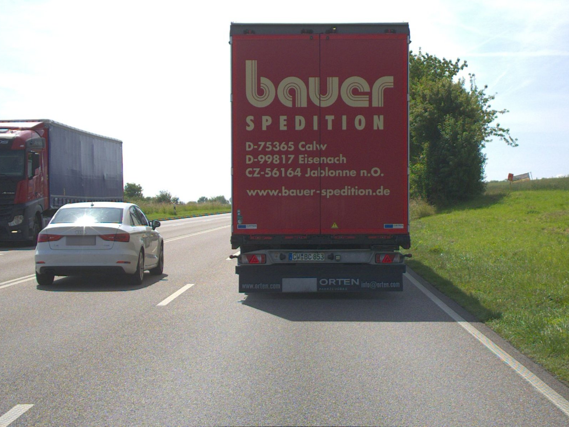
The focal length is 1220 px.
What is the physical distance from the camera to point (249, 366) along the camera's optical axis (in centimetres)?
1070

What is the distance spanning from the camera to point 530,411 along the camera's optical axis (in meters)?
8.61

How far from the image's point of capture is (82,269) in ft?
60.8

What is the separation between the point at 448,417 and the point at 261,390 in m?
1.77

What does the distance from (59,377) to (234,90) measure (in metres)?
7.60

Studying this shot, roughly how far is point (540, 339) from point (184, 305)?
5.81 meters

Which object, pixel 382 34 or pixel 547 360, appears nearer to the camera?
pixel 547 360

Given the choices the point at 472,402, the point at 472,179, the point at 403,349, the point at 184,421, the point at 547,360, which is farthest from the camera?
the point at 472,179

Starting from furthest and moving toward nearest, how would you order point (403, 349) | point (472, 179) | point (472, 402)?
point (472, 179), point (403, 349), point (472, 402)

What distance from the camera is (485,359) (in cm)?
1122

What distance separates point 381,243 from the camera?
17.0 metres

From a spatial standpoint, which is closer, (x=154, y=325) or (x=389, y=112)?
(x=154, y=325)

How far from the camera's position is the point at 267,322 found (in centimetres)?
1436

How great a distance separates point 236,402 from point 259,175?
8303 millimetres

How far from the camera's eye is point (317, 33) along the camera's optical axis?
16863mm

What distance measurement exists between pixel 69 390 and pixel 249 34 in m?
8.47

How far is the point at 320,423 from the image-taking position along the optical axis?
8077 mm

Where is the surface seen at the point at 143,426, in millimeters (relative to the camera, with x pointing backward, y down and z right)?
(-8098, 1405, -933)

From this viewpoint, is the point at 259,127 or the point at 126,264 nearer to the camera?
the point at 259,127

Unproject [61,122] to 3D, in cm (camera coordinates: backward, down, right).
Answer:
(-4116, -306, -751)

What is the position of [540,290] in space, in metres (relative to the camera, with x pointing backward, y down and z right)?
(-18.83, 1.18, 3.95)

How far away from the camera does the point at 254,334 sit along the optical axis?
13150mm

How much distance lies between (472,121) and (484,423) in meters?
55.4
